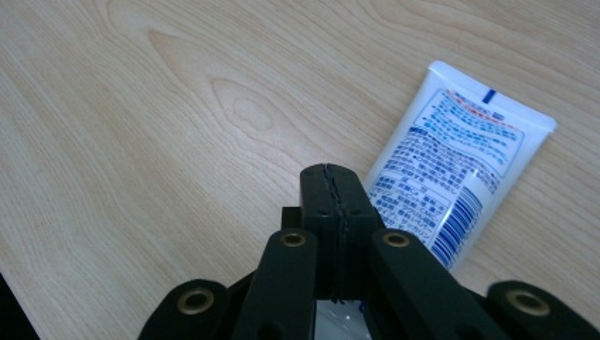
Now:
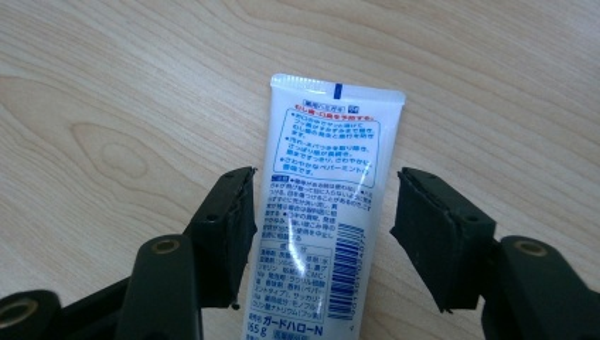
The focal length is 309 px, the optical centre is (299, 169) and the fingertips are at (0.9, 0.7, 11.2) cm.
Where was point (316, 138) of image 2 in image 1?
[458, 120]
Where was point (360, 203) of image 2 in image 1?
[487, 182]
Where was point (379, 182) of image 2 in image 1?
[510, 177]
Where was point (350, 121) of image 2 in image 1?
[493, 122]
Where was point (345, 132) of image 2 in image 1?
[487, 128]
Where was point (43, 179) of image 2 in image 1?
[178, 117]
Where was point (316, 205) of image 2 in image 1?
[446, 162]
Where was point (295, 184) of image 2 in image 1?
[431, 140]
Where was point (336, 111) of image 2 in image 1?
[481, 111]
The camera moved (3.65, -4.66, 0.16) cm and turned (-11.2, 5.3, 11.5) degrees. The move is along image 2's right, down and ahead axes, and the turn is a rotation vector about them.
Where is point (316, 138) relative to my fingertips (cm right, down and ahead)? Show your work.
Same point in image 1: (458, 120)
Lens distortion: small
Corrected for the turn = (458, 120) rotated by (11.2, -5.3, -11.5) degrees = (413, 30)
Shift in y = 30 - 138 = -108 px
Pixels from centre = 30 - 169 = -139 px
Depth = (focal length × move down - pixels from centre × move ahead) / shift = (309 × (-4.66) - (-139) × 0.16) / (-108) = (-1439.94 - (-22.24)) / (-108) = -1417.7 / (-108) = 13.1 cm
Right of the camera = (x - centre x) × depth / focal length = (316 - 299) × 13.1 / 309 = 0.7 cm
Down from the camera = (y - centre y) × depth / focal length = (138 - 169) × 13.1 / 309 = -1.3 cm
Offset = (right, down, depth) - fingertips = (0.7, -1.3, 13.1) - (0.9, 0.7, 11.2) = (-0.2, -2.0, 1.9) cm
Between the fingers? no
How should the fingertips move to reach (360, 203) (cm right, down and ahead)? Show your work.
Same point in image 1: (487, 182)
Lens distortion: small
Corrected for the turn = (487, 182) rotated by (11.2, -5.3, -11.5) degrees = (446, 88)
Shift in y = 88 - 203 = -115 px
Pixels from centre = 88 - 169 = -81 px
Depth = (focal length × move down - pixels from centre × move ahead) / shift = (309 × (-4.66) - (-81) × 0.16) / (-115) = (-1439.94 - (-12.96)) / (-115) = -1426.98 / (-115) = 12.4 cm
Right of the camera = (x - centre x) × depth / focal length = (360 - 299) × 12.4 / 309 = 2.4 cm
Down from the camera = (y - centre y) × depth / focal length = (203 - 169) × 12.4 / 309 = 1.4 cm
Offset = (right, down, depth) - fingertips = (2.4, 1.4, 12.4) - (0.9, 0.7, 11.2) = (1.5, 0.7, 1.2) cm
Between the fingers? maybe
